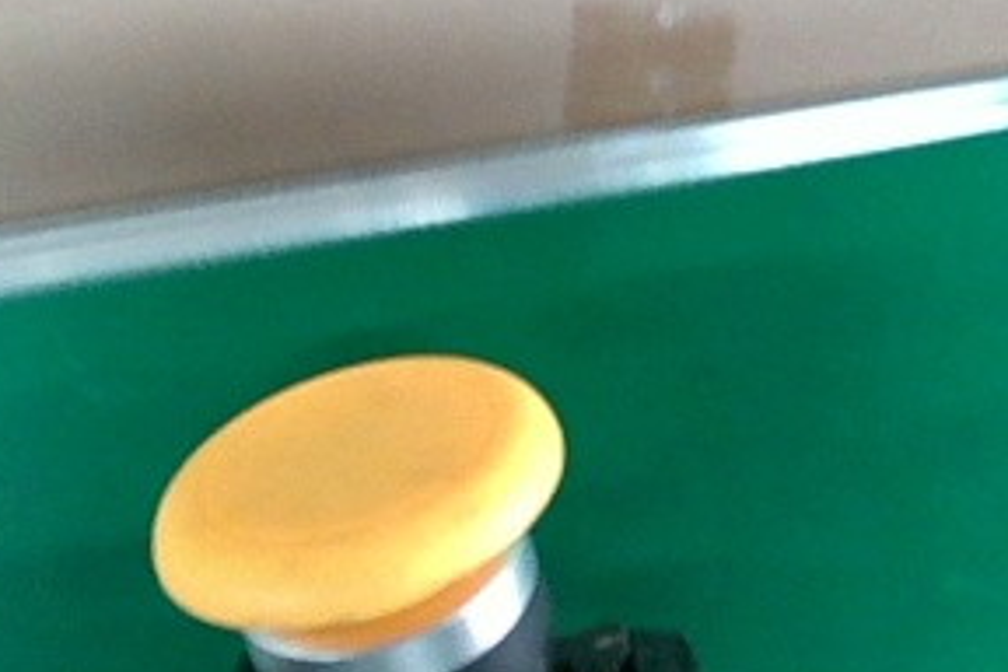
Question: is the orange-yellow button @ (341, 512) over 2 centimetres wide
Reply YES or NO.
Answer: YES

